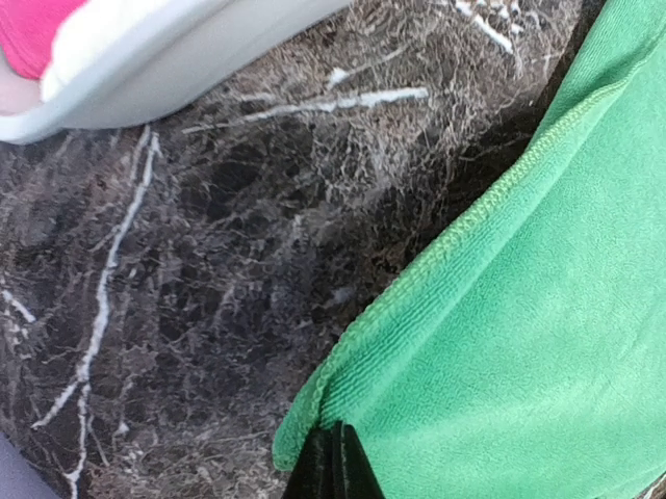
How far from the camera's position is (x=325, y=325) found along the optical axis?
0.508 ft

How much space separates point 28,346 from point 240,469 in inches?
6.31

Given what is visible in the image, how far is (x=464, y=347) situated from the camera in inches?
5.32

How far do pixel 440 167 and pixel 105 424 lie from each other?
23.1 centimetres

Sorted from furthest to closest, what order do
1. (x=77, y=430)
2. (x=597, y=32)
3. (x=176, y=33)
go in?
(x=77, y=430) > (x=597, y=32) > (x=176, y=33)

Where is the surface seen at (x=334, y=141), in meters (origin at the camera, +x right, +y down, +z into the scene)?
(0.004, -0.048, 0.152)

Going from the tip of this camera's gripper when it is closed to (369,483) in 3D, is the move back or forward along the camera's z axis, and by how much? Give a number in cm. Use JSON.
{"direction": "back", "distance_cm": 3.0}

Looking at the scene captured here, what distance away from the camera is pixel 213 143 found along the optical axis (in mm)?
157

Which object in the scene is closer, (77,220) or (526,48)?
(526,48)

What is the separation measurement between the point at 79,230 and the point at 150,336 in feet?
0.237

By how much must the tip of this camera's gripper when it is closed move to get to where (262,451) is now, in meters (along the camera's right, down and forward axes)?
(-0.034, 0.048, 0.067)

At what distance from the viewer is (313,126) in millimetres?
152

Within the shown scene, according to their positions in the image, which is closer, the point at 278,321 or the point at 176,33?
the point at 176,33

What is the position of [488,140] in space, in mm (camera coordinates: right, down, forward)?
(75, -50, 145)

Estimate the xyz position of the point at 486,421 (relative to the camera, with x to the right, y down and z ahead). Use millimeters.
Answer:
(71, 74, 132)

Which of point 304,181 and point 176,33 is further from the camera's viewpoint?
point 304,181

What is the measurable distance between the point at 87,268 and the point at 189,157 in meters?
0.085

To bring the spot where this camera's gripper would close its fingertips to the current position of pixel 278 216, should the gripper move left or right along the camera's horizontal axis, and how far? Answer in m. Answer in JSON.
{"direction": "left", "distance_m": 0.023}

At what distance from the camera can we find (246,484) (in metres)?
0.161

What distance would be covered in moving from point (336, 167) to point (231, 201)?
0.162ft

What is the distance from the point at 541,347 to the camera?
5.21 inches

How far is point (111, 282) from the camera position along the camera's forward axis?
16.4 cm

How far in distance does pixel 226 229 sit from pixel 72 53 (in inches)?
4.04

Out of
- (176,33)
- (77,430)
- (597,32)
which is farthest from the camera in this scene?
(77,430)

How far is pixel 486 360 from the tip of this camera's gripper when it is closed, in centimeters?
7.9

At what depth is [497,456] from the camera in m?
0.131

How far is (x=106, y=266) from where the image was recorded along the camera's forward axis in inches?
6.47
